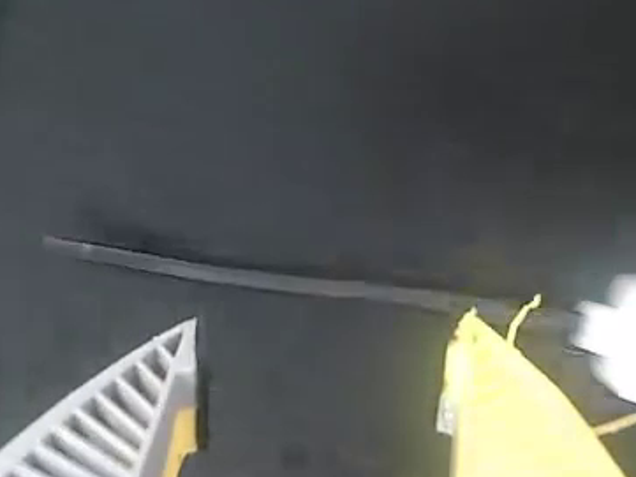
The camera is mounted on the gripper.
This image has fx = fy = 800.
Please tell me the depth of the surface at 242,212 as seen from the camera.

~7.7 inches

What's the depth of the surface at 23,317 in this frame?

~7.8 inches

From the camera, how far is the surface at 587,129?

~7.7 inches

